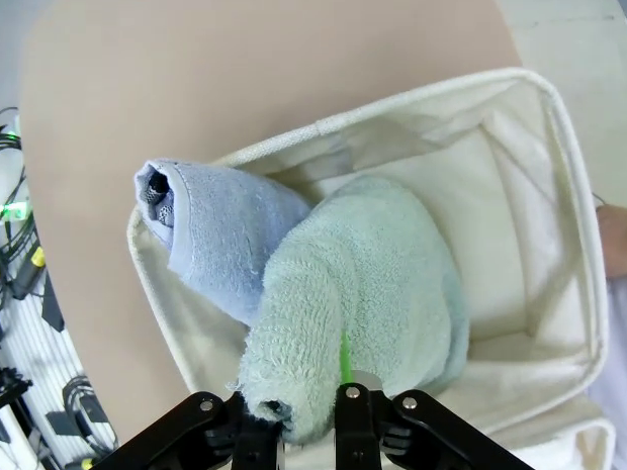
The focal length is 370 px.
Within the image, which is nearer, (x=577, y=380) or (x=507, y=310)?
(x=577, y=380)

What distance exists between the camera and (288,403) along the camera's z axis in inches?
3.43

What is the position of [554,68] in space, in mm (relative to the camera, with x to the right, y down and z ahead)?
(823, -576, 974)

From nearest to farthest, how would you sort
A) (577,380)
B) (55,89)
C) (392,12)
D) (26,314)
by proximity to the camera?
1. (577,380)
2. (392,12)
3. (55,89)
4. (26,314)

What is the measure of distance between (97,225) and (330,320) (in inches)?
14.42

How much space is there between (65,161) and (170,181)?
0.349 meters

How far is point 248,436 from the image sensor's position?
0.268 feet

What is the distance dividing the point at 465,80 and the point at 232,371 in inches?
9.80

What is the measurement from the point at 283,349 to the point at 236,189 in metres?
0.103

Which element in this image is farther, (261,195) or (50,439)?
(50,439)

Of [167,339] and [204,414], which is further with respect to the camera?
[167,339]

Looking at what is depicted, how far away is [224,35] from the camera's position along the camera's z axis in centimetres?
32.1

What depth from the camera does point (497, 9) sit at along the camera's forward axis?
27.1 centimetres

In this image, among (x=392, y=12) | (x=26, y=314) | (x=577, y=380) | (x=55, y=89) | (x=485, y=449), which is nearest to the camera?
(x=485, y=449)

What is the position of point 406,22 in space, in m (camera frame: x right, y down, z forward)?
(0.084, -0.194, 0.290)

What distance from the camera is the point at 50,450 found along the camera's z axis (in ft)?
2.238

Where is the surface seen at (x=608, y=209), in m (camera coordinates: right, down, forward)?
(0.359, -0.033, 0.345)

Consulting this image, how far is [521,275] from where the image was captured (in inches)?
11.55

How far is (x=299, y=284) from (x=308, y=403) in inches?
1.68

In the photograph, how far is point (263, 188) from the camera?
20.9 centimetres

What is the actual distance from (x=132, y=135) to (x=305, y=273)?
0.318m

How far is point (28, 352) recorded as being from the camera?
2.068 ft

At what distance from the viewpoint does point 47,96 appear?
1.215 ft
